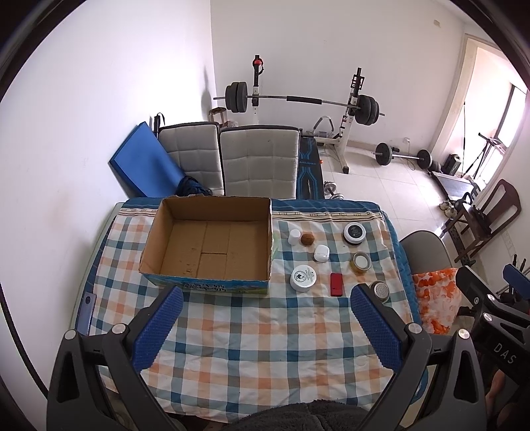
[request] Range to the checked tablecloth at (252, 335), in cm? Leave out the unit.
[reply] 46
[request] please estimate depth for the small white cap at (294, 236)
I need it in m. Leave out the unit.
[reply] 0.60
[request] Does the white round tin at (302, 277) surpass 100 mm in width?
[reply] nope
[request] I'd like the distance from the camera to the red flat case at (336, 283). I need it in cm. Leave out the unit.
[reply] 54
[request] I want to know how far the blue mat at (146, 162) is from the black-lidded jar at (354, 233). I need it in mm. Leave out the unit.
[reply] 980
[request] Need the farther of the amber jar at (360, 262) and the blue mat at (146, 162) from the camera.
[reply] blue mat
